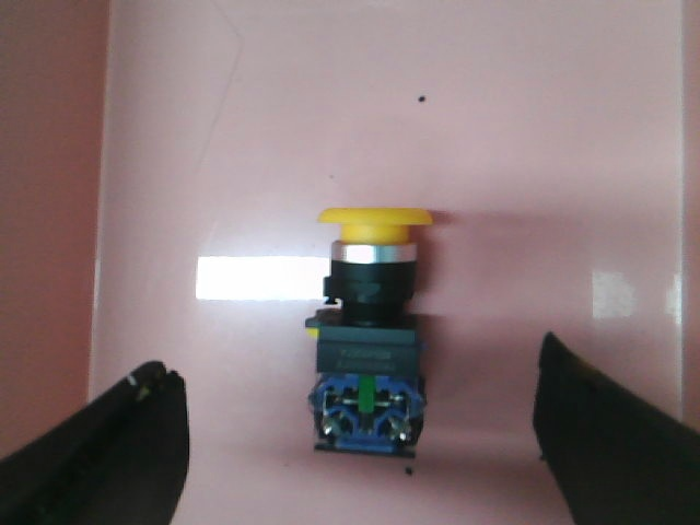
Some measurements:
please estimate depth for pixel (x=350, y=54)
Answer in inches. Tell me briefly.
The range from the camera to pixel (x=350, y=54) is 8.3 in.
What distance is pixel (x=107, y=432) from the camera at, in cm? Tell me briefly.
The range from the camera to pixel (x=107, y=432) is 8.7 cm.
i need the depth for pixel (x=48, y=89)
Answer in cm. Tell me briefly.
Pixel (x=48, y=89) appears at a camera distance of 19.2 cm.
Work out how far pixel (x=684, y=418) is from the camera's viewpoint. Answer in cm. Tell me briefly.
In this image, the depth of pixel (x=684, y=418) is roughly 18.6 cm.
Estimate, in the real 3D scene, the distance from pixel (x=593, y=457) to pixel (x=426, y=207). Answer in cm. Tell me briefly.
Measured point to point, pixel (x=593, y=457) and pixel (x=426, y=207) are 12.5 cm apart.
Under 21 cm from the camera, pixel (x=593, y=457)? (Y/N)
Y.
